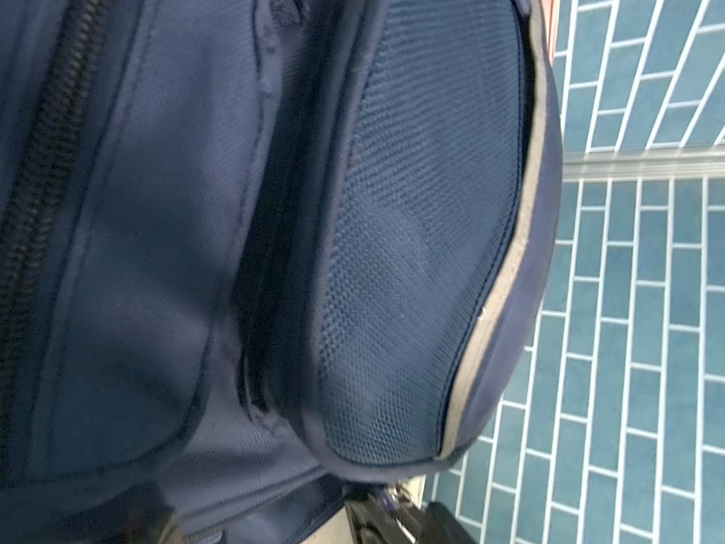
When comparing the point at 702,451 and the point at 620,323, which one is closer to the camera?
the point at 702,451

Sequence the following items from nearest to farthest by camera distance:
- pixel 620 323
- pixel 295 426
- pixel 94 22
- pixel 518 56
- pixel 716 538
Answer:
pixel 94 22 → pixel 295 426 → pixel 518 56 → pixel 716 538 → pixel 620 323

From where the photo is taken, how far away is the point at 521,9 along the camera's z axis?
187mm

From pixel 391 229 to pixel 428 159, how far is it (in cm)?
2.7

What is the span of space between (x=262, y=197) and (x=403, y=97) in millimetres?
45

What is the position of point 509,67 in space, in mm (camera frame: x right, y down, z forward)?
(58, -78, 179)

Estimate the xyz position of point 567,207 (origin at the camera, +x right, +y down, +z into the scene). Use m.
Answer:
(0.370, -0.109, 0.818)

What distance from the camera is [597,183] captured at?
2.675ft

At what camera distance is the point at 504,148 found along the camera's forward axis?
18.3 cm

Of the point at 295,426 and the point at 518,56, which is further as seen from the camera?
the point at 518,56

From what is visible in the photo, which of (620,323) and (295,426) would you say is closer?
(295,426)

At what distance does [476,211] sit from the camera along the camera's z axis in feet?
0.543

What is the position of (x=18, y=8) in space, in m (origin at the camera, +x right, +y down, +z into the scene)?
(-0.054, -0.039, 0.056)

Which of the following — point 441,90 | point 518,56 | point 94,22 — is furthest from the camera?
point 518,56

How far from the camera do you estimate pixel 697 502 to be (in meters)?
0.623

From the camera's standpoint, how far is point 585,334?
739 millimetres

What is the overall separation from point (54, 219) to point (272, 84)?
57mm

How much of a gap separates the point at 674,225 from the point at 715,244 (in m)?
0.057

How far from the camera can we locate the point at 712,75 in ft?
2.054

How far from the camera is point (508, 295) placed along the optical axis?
192 mm

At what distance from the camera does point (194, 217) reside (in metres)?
0.084

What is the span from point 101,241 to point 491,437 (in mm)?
764

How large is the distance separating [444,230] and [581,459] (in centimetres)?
68.5
